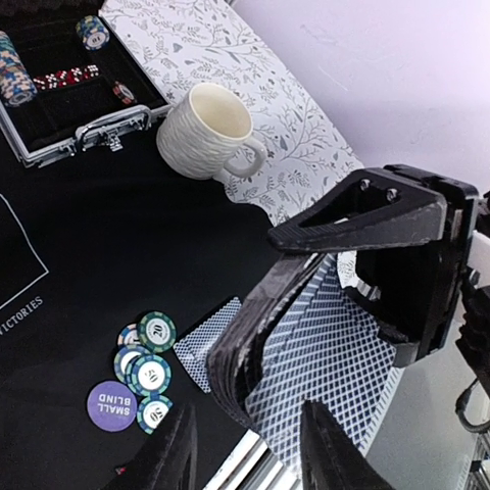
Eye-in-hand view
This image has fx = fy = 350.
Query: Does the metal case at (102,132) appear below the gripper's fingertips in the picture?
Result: No.
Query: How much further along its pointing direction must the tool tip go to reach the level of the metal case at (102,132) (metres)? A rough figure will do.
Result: 0.30 m.
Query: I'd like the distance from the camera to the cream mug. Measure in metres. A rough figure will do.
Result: 0.38 m.
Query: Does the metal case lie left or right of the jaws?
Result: Left.
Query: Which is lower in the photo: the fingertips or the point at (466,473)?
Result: The point at (466,473).
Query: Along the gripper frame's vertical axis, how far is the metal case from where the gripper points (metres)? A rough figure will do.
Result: Up: 0.05 m.
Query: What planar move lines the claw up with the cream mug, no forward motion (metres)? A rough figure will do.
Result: Left: 0.06 m, then up: 0.02 m.
